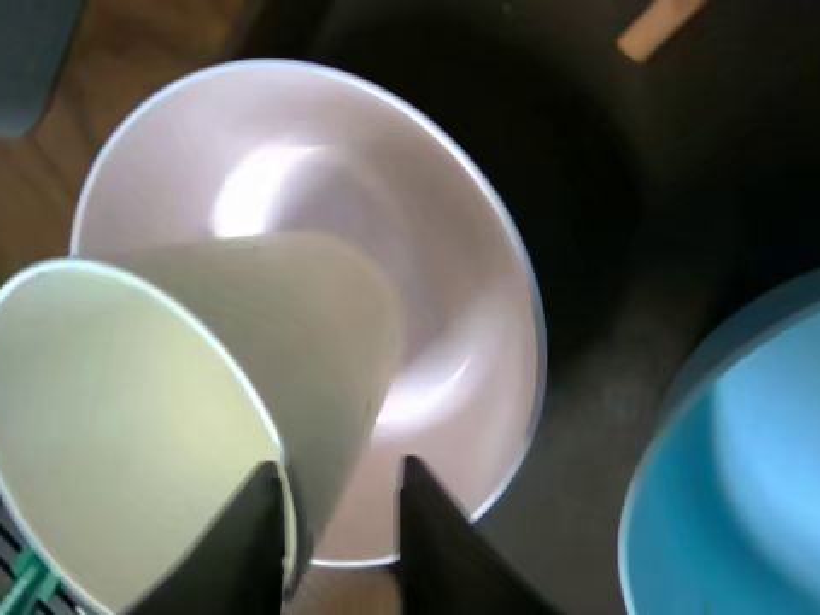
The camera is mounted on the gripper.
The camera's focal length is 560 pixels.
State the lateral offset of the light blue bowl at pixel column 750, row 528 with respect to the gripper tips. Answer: 10.7 cm to the right.
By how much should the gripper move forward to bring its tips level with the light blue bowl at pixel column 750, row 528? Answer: Around 3.2 cm.
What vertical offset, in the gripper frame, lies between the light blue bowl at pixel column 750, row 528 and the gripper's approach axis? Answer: 3.8 cm down.
